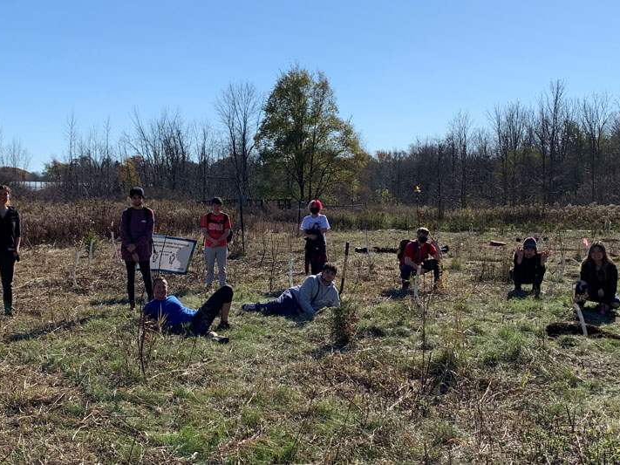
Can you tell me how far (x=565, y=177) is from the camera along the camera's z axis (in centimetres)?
4394

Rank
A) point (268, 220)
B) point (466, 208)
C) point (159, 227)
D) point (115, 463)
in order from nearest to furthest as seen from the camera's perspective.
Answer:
point (115, 463) < point (159, 227) < point (268, 220) < point (466, 208)

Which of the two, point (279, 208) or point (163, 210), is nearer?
point (163, 210)

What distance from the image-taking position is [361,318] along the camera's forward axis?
673 centimetres

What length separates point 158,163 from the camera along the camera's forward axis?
47648 mm

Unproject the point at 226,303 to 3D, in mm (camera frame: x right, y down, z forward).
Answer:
(-979, 825, 6234)

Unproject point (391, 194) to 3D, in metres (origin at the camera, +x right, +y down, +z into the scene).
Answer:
(9.02, -4.13, 59.21)

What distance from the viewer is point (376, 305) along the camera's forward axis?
24.7 feet

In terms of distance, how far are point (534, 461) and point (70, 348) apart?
4.33 metres

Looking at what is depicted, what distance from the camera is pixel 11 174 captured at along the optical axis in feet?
144

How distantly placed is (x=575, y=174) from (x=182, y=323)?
45172 millimetres

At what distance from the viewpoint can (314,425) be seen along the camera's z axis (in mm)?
3738

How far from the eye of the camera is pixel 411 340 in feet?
19.2

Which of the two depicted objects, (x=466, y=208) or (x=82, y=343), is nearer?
(x=82, y=343)

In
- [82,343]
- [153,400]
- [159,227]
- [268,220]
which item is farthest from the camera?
[268,220]

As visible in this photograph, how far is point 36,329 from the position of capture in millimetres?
6069

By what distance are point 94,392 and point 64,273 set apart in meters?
6.80

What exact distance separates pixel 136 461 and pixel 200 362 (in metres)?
1.79

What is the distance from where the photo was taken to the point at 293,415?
3.93m

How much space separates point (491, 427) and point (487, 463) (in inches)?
21.0

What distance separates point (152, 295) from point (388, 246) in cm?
984

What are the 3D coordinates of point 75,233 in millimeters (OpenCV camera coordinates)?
(-7121, 27, 16096)

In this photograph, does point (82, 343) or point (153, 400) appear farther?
point (82, 343)
